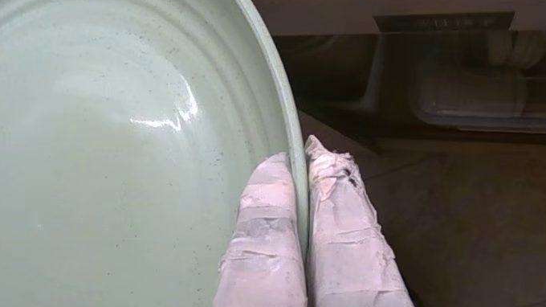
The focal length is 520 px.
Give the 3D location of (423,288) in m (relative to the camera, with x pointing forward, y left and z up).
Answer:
(1.050, -0.306, -0.277)

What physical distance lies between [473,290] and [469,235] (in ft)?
0.36

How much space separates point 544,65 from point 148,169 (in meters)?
0.70

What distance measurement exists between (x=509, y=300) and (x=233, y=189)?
1005 mm

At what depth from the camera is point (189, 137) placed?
16.2 cm

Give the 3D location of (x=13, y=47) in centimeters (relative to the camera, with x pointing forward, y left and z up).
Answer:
(18.1, 9.1, 3.7)

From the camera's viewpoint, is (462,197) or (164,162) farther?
(462,197)

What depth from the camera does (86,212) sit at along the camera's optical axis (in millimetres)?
169

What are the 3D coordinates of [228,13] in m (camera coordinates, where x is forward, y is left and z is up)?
(0.150, 0.013, 0.039)

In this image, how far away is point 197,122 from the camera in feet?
0.53

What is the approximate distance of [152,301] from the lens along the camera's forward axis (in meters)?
0.16

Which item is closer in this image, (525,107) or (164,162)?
(164,162)

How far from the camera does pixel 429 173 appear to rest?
1.07 meters

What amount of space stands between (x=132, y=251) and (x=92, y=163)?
0.03 m

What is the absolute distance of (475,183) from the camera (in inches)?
40.90

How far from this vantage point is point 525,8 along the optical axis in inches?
8.10

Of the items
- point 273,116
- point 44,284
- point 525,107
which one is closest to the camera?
point 273,116

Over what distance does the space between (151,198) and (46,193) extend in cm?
4.0

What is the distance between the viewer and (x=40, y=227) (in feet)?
0.57

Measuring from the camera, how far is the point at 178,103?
0.16 meters

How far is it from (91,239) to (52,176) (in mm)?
26

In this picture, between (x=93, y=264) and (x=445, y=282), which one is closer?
(x=93, y=264)

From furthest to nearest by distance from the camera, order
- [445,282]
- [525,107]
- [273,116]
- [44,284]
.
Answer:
[445,282] → [525,107] → [44,284] → [273,116]
